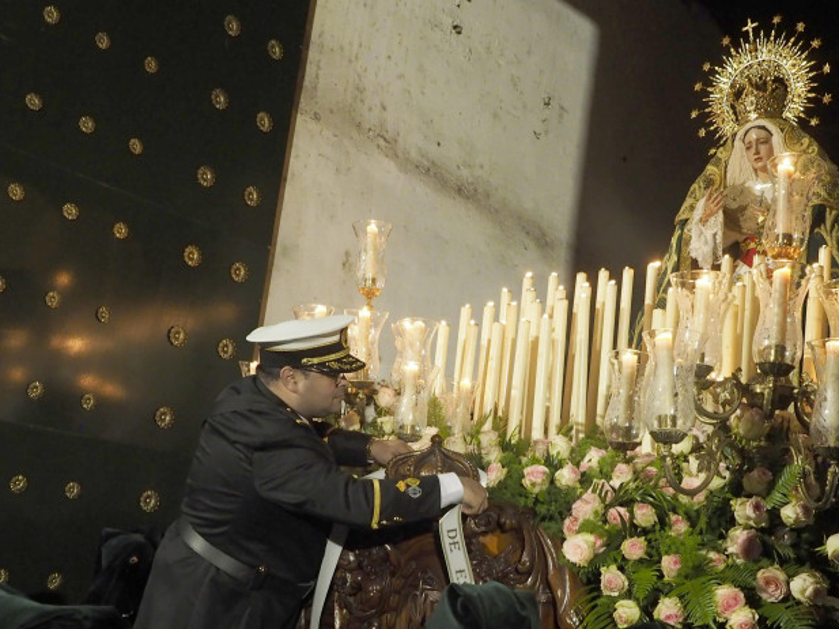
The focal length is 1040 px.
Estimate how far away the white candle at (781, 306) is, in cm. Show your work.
Edges: (783, 267), (776, 345)
Actual size ≈ 19.9 cm
Size in the image = √((783 − 776)² + (345 − 267)²) = 78 px
Distance from the camera = focal length × actual size ÷ size in the image = 1040 × 19.9 ÷ 78 = 265.3 cm
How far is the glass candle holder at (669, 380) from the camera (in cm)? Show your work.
Edges: (668, 330), (668, 446)
Actual size ≈ 29.7 cm
Size in the image = 446 − 330 = 116 px
Distance from the camera = focal length × actual size ÷ size in the image = 1040 × 29.7 ÷ 116 = 266.3 cm
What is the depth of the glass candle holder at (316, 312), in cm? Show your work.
Edges: (293, 312), (334, 309)
Actual size ≈ 15.0 cm
Size in the image = √((334 − 293)² + (312 − 309)²) = 41 px
Distance from the camera = focal length × actual size ÷ size in the image = 1040 × 15.0 ÷ 41 = 380.5 cm
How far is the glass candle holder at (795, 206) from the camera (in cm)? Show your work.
Edges: (798, 152), (784, 261)
Actual size ≈ 29.1 cm
Size in the image = √((798 − 784)² + (261 − 152)²) = 110 px
Distance from the camera = focal length × actual size ÷ size in the image = 1040 × 29.1 ÷ 110 = 275.1 cm
